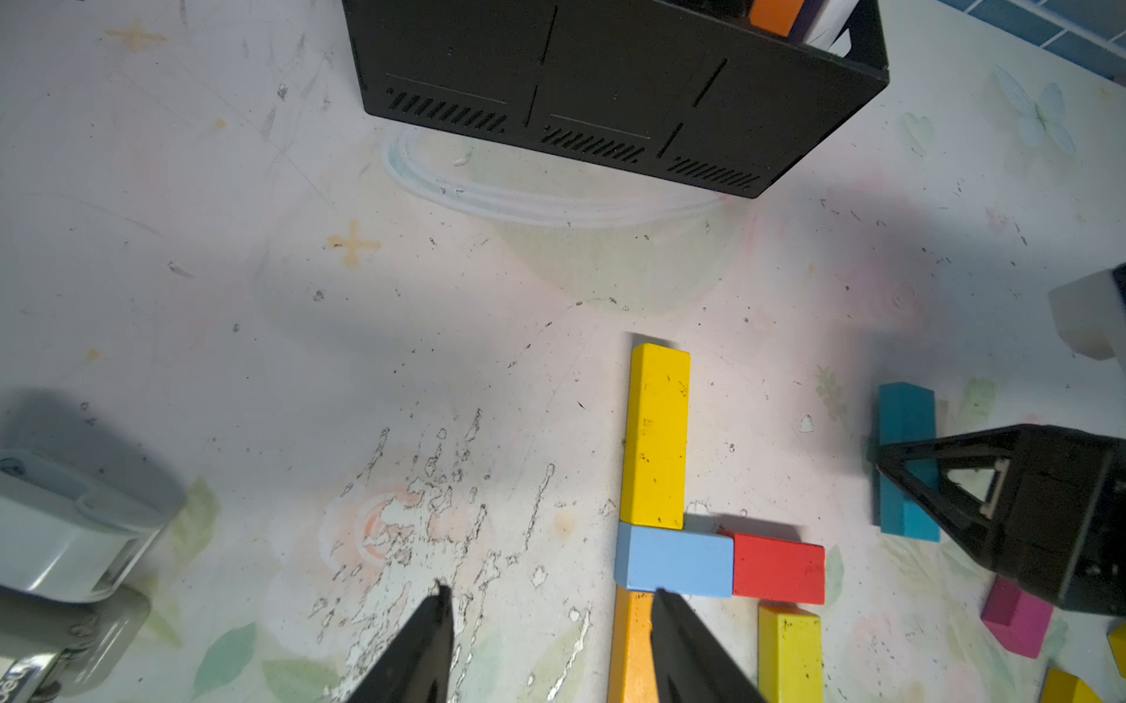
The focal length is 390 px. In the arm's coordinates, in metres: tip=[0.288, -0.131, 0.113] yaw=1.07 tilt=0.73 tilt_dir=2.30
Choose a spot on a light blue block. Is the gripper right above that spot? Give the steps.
Light blue block: pixel (682, 562)
Where the gripper would land: (493, 523)
Offset right in the image ≈ 0.094 m
Offset up in the image ≈ -0.019 m
Image right, in the arm's axes = (cos(yaw), sin(yaw)) = (cos(1.07), sin(1.07)) = (0.480, 0.877)
Image up, in the arm's axes = (-sin(yaw), cos(yaw)) = (-0.877, 0.480)
Move = offset right · image right + offset up · image up = 0.094 · (0.480, 0.877) + (-0.019) · (-0.877, 0.480) = (0.062, 0.073) m
New position = tip + move = (0.288, -0.131) + (0.062, 0.073) = (0.350, -0.058) m
Length of the move = √(0.062² + 0.073²) = 0.096 m
Lined up (within 0.02 m)? 0.096 ≥ 0.02, so no
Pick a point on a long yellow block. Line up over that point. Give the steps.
Long yellow block: pixel (631, 652)
Where the gripper would land: (493, 523)
Offset right in the image ≈ 0.066 m
Offset up in the image ≈ -0.055 m
Image right, in the arm's axes = (cos(yaw), sin(yaw)) = (cos(1.07), sin(1.07)) = (0.480, 0.877)
Image up, in the arm's axes = (-sin(yaw), cos(yaw)) = (-0.877, 0.480)
Move = offset right · image right + offset up · image up = 0.066 · (0.480, 0.877) + (-0.055) · (-0.877, 0.480) = (0.080, 0.031) m
New position = tip + move = (0.288, -0.131) + (0.080, 0.031) = (0.368, -0.100) m
Length of the move = √(0.080² + 0.031²) = 0.086 m
Lined up before moving (within 0.02 m)? 0.086 ≥ 0.02, so no
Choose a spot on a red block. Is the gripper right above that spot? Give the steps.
Red block: pixel (780, 569)
Where the gripper would land: (493, 523)
Offset right in the image ≈ 0.154 m
Offset up in the image ≈ -0.027 m
Image right, in the arm's axes = (cos(yaw), sin(yaw)) = (cos(1.07), sin(1.07)) = (0.480, 0.877)
Image up, in the arm's axes = (-sin(yaw), cos(yaw)) = (-0.877, 0.480)
Move = offset right · image right + offset up · image up = 0.154 · (0.480, 0.877) + (-0.027) · (-0.877, 0.480) = (0.098, 0.122) m
New position = tip + move = (0.288, -0.131) + (0.098, 0.122) = (0.386, -0.009) m
Length of the move = √(0.098² + 0.122²) = 0.156 m
Lined up (within 0.02 m)? 0.156 ≥ 0.02, so no
